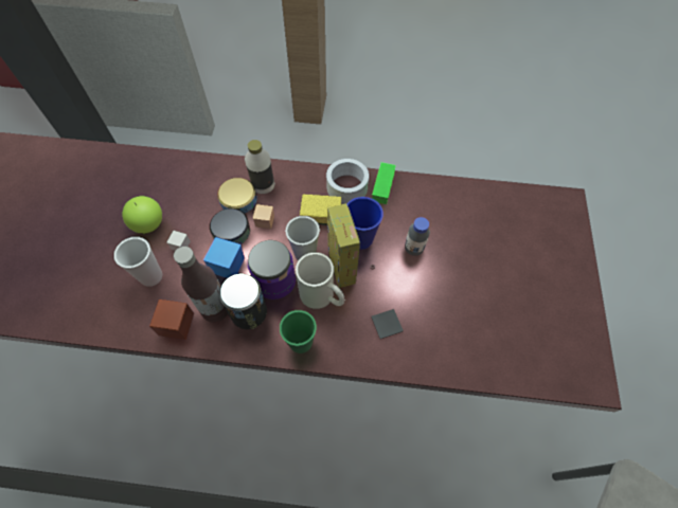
What depth would a depth sensor at the camera report for the block near (172, 319)? Give it in cm. Number only. 88.3
Give the 3D distance separating the box near (342, 245) and the point at (243, 195). Give it in cm. Number only. 33.3
Tell me if the cup near (302, 234) is nearer to the camera than 50 centimetres. True or false? false
